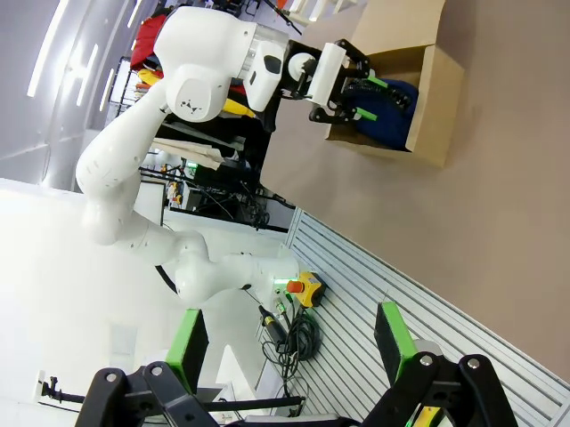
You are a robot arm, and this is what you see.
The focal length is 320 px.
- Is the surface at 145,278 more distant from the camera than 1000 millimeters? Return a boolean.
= True
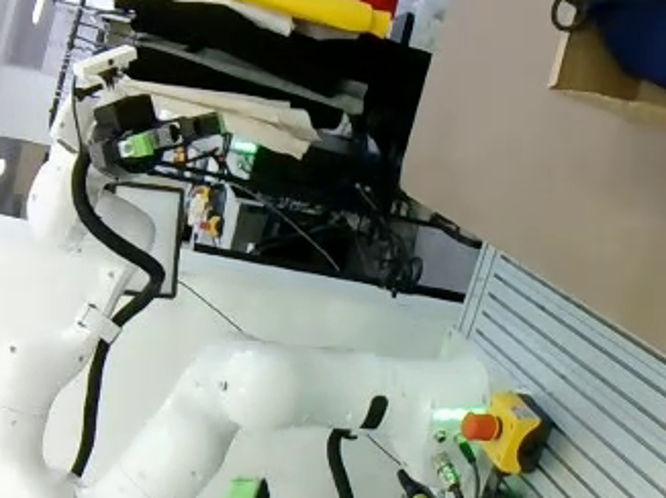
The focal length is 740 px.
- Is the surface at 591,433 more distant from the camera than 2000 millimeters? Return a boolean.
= False
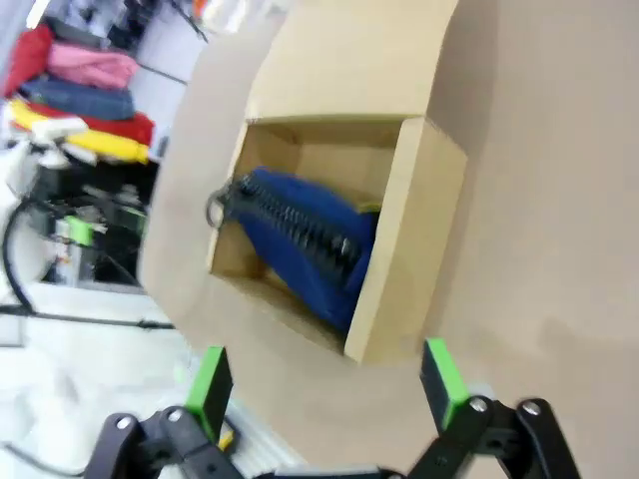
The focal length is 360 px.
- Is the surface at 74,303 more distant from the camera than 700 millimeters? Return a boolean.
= True
